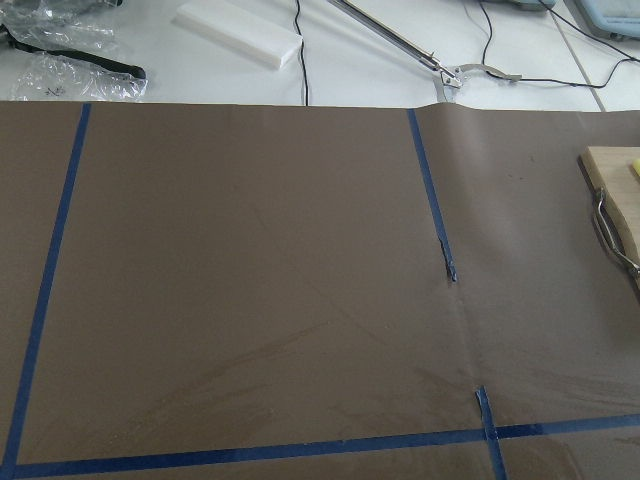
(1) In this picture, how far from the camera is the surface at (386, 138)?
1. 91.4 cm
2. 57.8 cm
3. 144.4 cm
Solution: 2. 57.8 cm
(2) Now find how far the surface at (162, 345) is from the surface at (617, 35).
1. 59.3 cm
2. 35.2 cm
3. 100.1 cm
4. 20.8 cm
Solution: 3. 100.1 cm
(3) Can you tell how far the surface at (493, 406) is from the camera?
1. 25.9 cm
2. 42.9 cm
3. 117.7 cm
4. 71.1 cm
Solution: 2. 42.9 cm
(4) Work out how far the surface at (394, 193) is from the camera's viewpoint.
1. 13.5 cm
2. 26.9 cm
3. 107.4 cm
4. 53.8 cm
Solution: 4. 53.8 cm
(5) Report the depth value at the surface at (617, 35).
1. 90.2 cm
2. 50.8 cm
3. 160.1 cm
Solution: 1. 90.2 cm
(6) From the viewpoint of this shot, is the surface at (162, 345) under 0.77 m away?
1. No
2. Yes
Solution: 2. Yes
